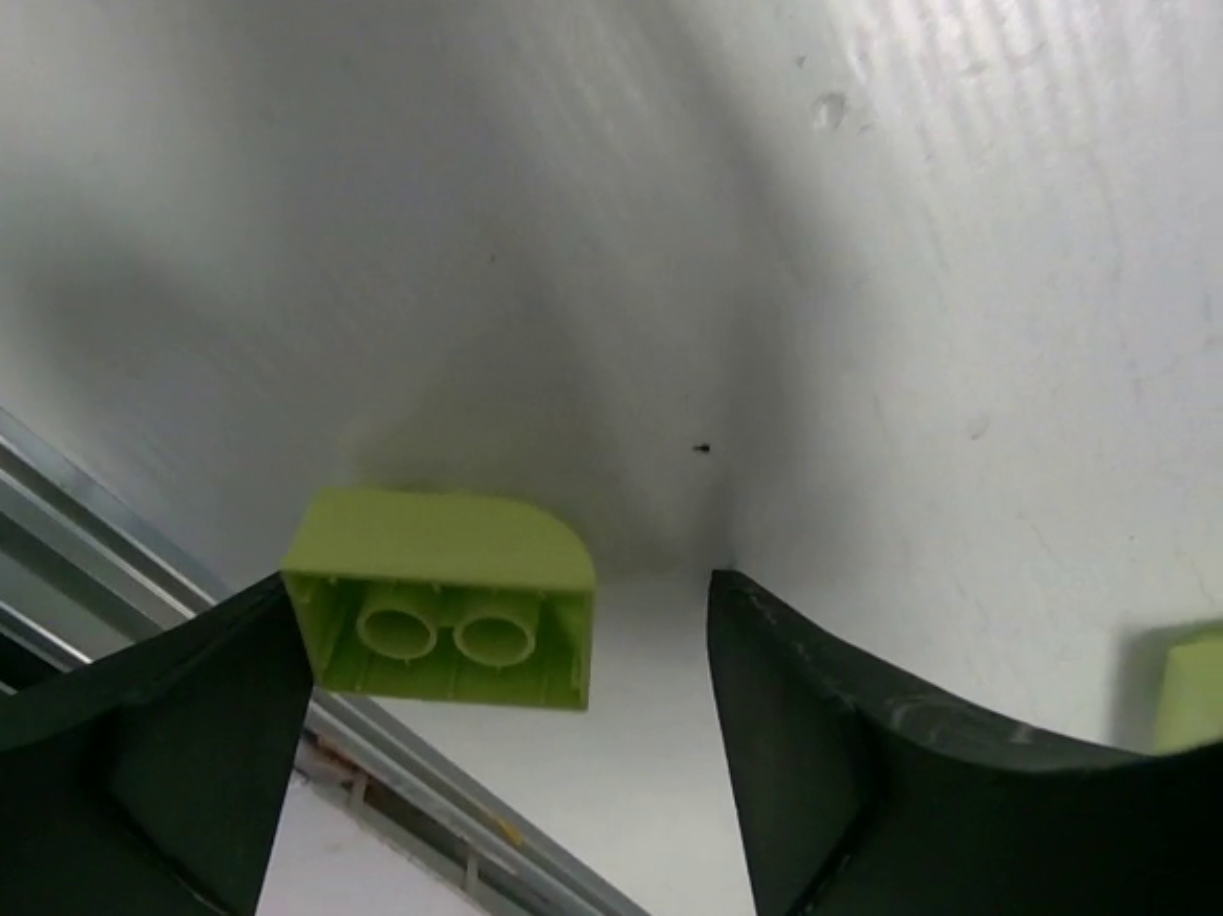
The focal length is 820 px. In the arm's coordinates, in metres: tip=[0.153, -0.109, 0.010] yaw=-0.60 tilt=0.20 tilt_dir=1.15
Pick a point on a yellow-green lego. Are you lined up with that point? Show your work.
Yellow-green lego: pixel (426, 595)
Going straight down, the gripper lands at: (510, 586)
Offset right in the picture: about -0.012 m
Offset up in the picture: about 0.012 m
Picture right, in the arm's axes = (cos(yaw), sin(yaw)) = (cos(-0.60), sin(-0.60)) = (0.825, -0.565)
Picture up, in the arm's axes = (-sin(yaw), cos(yaw)) = (0.565, 0.825)
Move = offset right * picture right + offset up * picture up = -0.012 * (0.825, -0.565) + 0.012 * (0.565, 0.825) = (-0.003, 0.017) m
Goal = tip + move = (0.153, -0.109) + (-0.003, 0.017) = (0.150, -0.092) m
Distance to move = sqrt((-0.003)^2 + 0.017^2) = 0.017 m
Lined up (within 0.02 m)? 0.017 < 0.02, so yes
